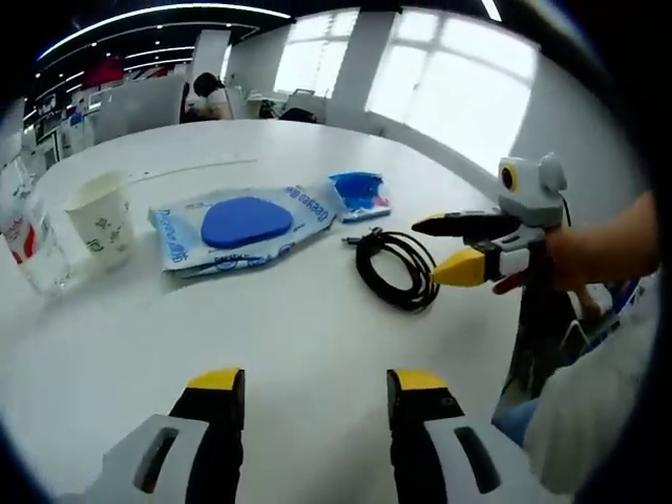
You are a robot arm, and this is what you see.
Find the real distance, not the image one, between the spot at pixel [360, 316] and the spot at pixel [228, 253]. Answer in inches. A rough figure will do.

5

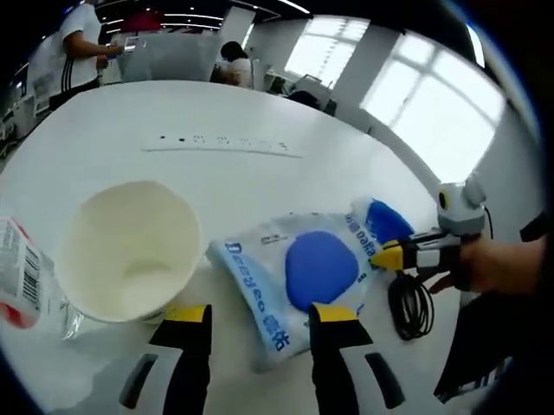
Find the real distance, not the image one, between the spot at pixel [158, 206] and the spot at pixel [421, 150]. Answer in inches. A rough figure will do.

95

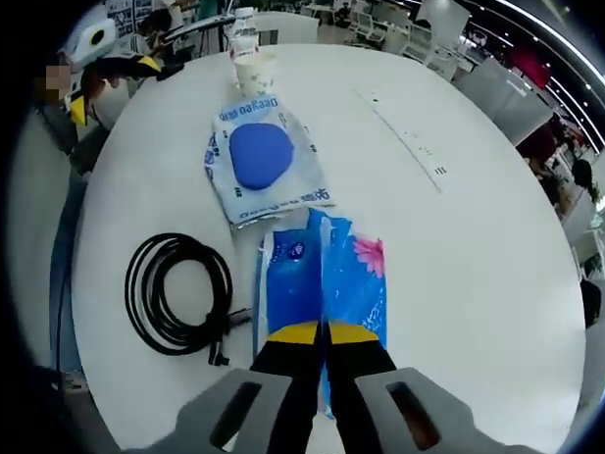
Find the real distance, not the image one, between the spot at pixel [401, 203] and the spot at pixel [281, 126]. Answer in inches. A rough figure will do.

7

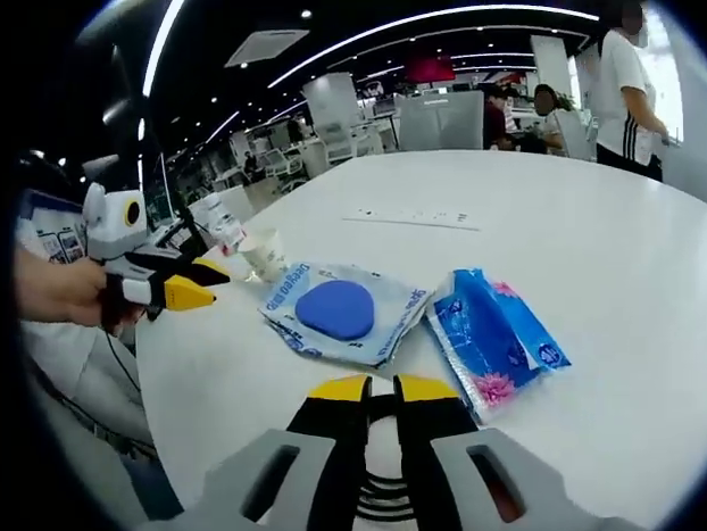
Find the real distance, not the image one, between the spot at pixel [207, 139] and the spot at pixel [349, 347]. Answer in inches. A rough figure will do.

250

